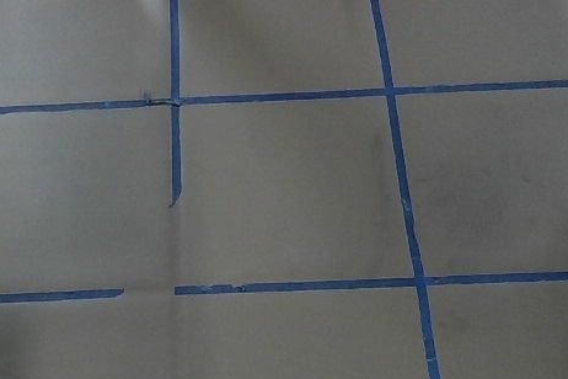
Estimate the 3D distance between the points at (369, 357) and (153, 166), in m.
0.314
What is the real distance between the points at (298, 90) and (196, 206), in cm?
19.4
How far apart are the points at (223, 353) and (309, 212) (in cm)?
18.5
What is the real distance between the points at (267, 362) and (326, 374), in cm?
5.8
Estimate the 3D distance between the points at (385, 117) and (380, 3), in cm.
17.0
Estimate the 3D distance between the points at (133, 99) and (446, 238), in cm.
38.0
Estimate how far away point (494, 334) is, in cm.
84.5
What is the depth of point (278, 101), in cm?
97.7
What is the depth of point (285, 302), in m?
0.870
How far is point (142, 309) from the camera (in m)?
0.875
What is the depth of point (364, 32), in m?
1.003
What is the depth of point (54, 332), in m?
0.870
